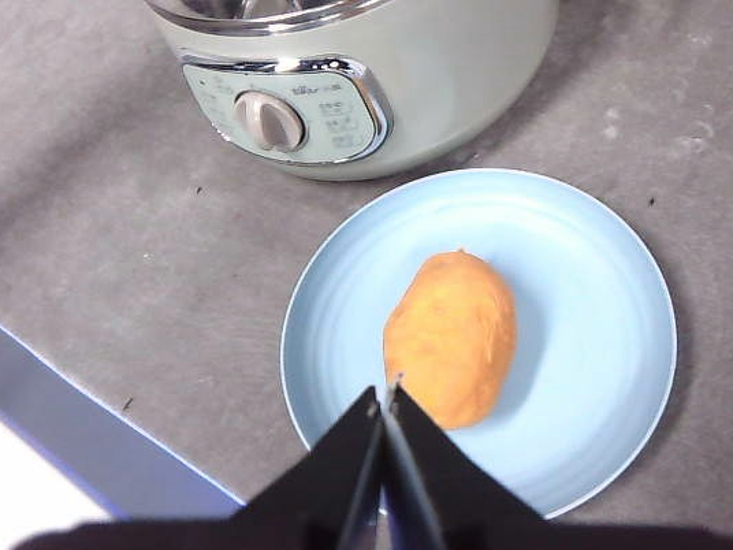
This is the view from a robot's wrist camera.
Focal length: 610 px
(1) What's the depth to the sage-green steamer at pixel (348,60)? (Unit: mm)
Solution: roughly 312mm
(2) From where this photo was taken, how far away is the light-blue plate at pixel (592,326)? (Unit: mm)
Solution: roughly 319mm
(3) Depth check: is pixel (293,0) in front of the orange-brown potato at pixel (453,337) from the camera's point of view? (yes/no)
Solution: no
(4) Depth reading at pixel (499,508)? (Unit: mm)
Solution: roughly 82mm
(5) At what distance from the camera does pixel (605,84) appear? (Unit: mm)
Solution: roughly 400mm
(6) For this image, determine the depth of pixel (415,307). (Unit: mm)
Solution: roughly 300mm
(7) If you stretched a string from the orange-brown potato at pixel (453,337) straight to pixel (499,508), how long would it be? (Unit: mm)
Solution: roughly 204mm
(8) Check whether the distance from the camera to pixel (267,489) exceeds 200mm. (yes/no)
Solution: no
